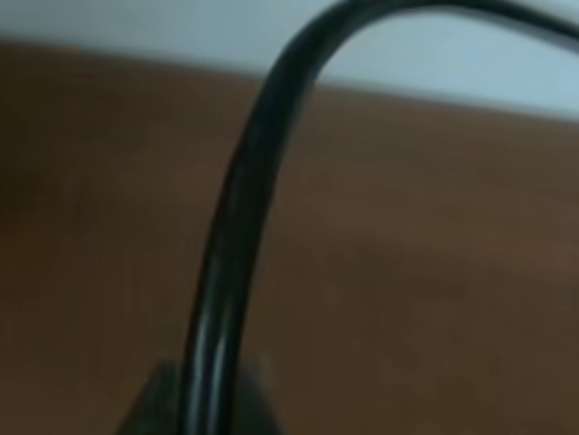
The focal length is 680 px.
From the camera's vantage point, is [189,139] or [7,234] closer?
[7,234]

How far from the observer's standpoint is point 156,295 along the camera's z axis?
1.663 feet

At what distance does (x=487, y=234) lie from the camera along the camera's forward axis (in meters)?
0.541

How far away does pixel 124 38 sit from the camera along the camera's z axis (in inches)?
23.49

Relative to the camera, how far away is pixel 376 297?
508 mm

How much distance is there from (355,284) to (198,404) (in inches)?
17.39

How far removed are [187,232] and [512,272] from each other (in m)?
0.245

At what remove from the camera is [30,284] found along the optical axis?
51.1 cm

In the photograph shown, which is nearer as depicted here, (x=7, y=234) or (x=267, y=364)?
(x=267, y=364)

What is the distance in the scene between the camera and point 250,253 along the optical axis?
8.7cm

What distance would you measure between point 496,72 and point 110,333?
0.369 metres

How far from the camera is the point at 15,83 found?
0.641 meters

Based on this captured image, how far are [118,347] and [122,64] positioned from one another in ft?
0.976

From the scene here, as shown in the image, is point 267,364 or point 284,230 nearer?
point 267,364

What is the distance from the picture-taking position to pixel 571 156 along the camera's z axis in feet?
1.919

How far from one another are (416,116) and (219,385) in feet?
1.827

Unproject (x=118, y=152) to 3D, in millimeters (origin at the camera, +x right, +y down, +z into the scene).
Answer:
(-152, -57, 588)

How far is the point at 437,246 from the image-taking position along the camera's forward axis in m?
0.533

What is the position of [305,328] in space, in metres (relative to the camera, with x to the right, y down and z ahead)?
(0.009, 0.077, 0.493)

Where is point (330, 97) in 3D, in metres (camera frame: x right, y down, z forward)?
(0.036, -0.110, 0.626)

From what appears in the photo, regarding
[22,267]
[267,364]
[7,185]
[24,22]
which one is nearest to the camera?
[267,364]

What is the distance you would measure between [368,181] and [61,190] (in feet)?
0.844

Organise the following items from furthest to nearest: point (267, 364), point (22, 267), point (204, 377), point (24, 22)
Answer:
point (24, 22)
point (22, 267)
point (267, 364)
point (204, 377)
